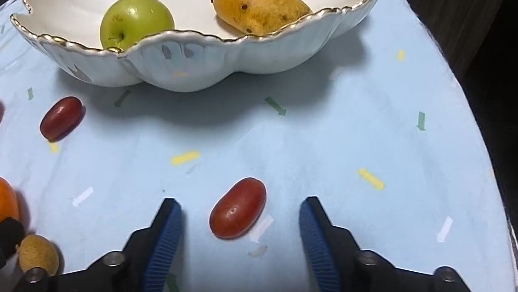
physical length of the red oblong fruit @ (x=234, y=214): 3.1 centimetres.
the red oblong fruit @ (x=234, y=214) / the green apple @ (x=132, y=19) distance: 12.1 centimetres.
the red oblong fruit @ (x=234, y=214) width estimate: 1.8 centimetres.
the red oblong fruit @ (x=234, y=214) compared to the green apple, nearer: The red oblong fruit.
